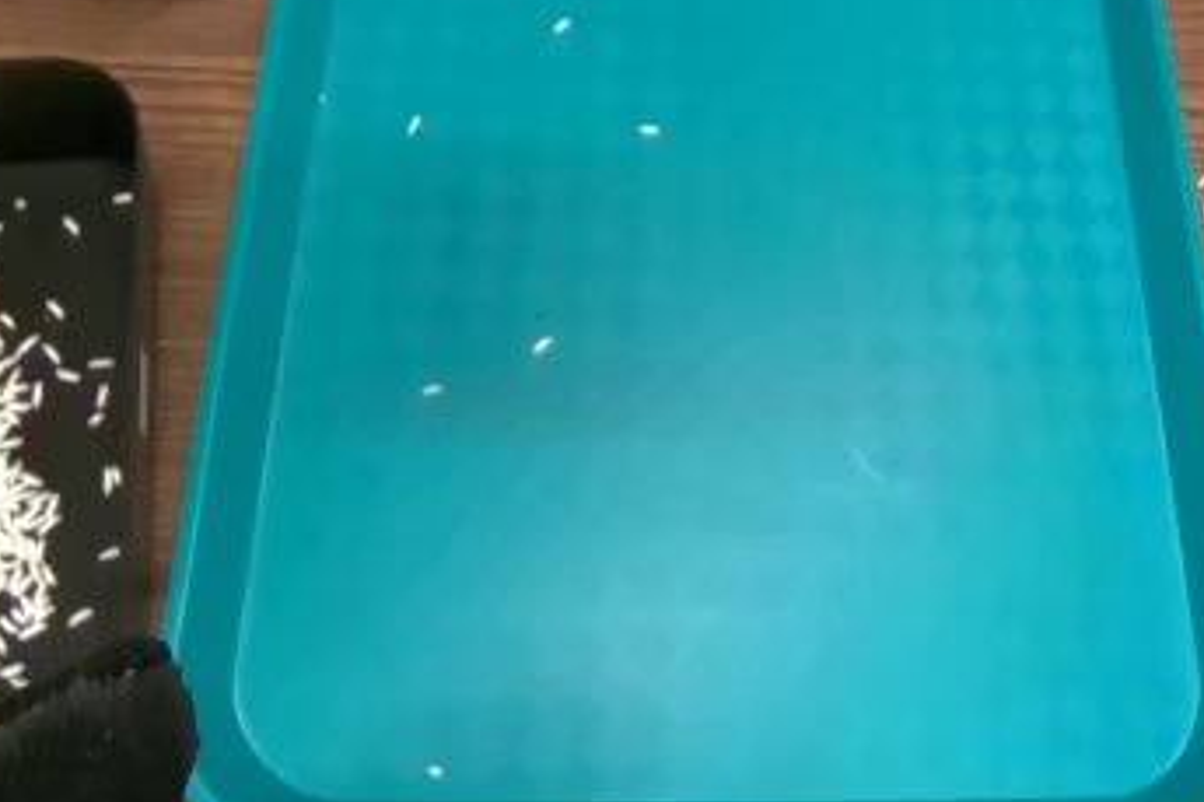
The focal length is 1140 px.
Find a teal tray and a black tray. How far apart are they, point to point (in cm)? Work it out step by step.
Teal tray: at (743, 579), depth ≈ 32.4 cm
Black tray: at (26, 124), depth ≈ 32.6 cm
Gap in the image plane ≈ 24.5 cm
Depth gap = 32.6 - 32.4 = 0.2 cm
Distance = √(gap in the image plane² + depth gap²) = √(24.5² + 0.2²) = 24.5 cm
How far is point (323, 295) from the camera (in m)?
0.335
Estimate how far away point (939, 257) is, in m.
0.371
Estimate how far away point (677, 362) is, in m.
0.344
